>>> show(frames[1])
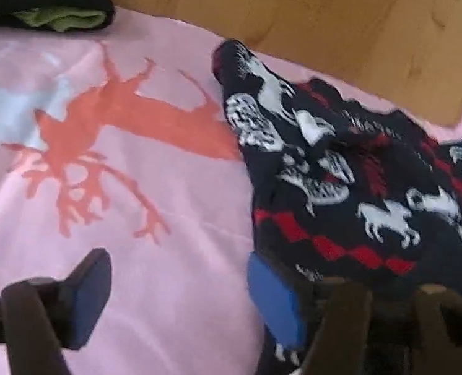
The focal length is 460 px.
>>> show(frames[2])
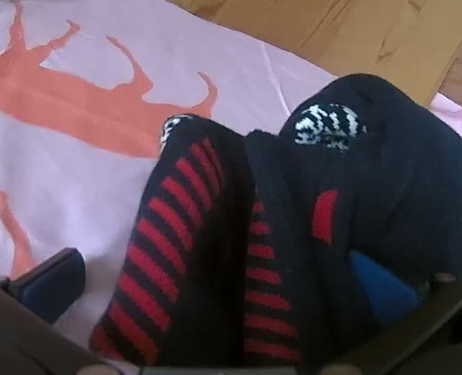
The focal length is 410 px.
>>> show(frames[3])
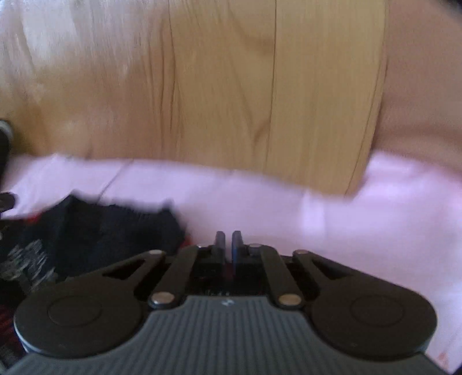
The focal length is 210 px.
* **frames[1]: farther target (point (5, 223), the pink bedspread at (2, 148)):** The pink bedspread at (2, 148)
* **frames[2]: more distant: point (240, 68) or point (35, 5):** Point (240, 68)
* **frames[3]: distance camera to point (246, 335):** 41 mm
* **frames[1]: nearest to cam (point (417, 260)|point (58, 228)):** Point (58, 228)
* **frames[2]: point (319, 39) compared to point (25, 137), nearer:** Point (25, 137)
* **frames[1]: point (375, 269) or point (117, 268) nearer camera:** Point (117, 268)
